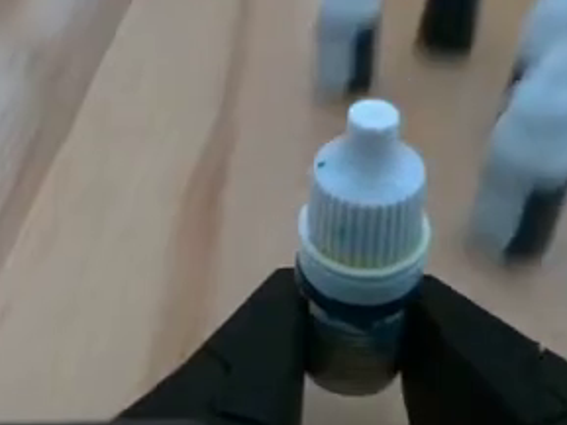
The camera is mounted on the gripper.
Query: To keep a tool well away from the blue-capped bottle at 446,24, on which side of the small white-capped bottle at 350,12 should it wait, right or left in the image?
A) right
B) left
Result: B
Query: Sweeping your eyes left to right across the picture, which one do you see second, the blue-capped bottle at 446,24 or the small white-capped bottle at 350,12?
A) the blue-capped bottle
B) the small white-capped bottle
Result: A
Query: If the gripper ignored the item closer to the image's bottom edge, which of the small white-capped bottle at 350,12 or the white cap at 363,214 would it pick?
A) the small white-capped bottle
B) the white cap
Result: A
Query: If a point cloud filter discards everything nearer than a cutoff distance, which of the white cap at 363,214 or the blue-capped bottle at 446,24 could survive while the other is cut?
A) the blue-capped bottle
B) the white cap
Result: A
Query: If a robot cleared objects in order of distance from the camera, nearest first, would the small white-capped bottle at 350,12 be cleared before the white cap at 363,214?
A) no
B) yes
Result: A
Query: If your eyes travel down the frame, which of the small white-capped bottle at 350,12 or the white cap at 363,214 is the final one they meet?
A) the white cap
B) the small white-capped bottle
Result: A
